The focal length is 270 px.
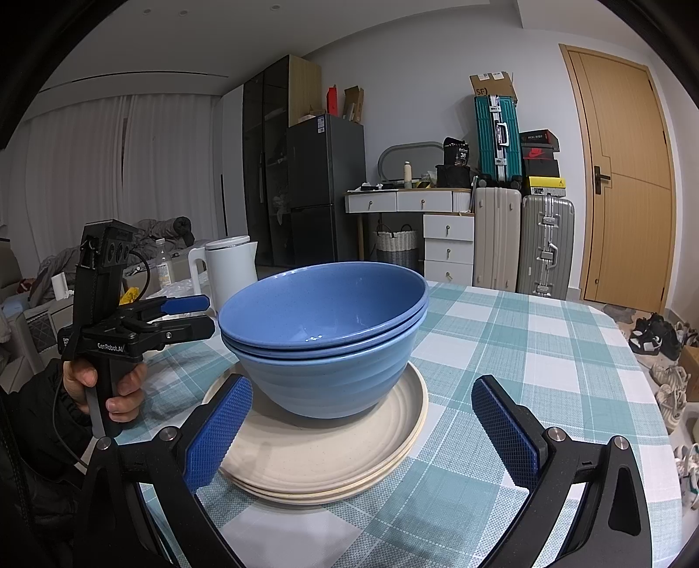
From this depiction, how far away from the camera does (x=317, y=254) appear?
8.252ft

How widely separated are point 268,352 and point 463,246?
6.150 feet

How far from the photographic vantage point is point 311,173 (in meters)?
2.273

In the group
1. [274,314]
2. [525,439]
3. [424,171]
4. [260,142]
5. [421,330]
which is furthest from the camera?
[260,142]

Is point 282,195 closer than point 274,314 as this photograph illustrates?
No

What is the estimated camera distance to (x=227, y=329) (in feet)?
0.561

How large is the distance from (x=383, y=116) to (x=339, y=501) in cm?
293.5

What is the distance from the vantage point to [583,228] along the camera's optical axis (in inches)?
63.89

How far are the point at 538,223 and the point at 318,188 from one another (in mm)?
1852

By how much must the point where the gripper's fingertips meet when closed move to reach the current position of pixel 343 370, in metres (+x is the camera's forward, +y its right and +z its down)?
(0.036, -0.014, 0.008)

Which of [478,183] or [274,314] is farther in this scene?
[478,183]

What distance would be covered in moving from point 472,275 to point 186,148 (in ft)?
12.672

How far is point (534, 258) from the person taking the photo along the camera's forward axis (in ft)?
4.950

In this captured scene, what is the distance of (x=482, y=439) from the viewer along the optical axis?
21.0cm

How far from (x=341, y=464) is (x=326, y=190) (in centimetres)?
235.3

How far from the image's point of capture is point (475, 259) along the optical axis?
1.780 meters

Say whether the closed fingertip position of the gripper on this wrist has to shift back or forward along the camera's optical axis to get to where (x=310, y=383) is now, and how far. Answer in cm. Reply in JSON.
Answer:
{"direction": "forward", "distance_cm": 3.9}

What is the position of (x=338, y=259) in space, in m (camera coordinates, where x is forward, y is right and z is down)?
(2.420, -0.224, -0.367)

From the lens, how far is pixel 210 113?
9.032ft

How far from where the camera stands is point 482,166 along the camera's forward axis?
1.592 m

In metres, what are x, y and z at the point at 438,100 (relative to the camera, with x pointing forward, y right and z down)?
(1.926, 0.710, -1.870)

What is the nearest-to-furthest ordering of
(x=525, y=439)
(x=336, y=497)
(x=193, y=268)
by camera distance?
(x=525, y=439) → (x=336, y=497) → (x=193, y=268)

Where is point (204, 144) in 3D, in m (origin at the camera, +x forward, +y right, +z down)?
(2.872, -2.283, -2.232)

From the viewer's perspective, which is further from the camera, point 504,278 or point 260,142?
point 260,142

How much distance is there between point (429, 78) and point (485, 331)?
105.12 inches

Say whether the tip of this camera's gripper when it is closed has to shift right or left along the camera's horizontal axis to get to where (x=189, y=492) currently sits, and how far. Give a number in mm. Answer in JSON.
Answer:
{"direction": "left", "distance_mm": 45}

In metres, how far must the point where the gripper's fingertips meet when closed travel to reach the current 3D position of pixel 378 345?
0.040
